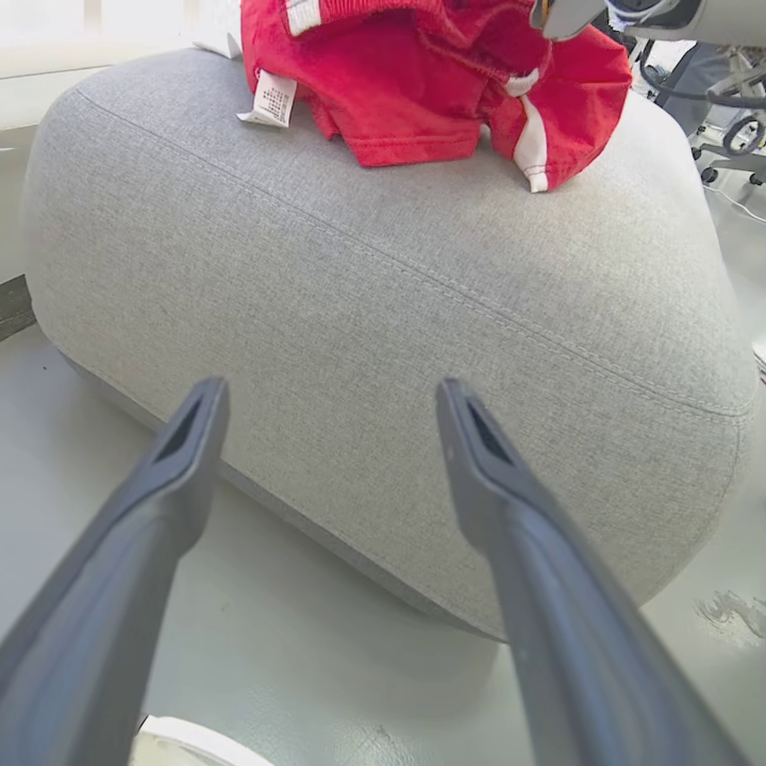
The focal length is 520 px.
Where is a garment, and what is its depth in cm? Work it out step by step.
Position in the image: (412, 70)
Edge pixels: (244, 53), (622, 109)
Size in the image = √((622 - 244)² + (109 - 53)²) = 382 px
True size ≈ 25.0 cm
Distance = focal length × true size / size in the image = 520 × 25.0 / 382 = 34.0 cm
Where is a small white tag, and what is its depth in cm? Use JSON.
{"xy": [275, 97], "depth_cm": 32.4}
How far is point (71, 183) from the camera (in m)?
0.36
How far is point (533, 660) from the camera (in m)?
0.06
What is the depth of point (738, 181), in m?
2.48
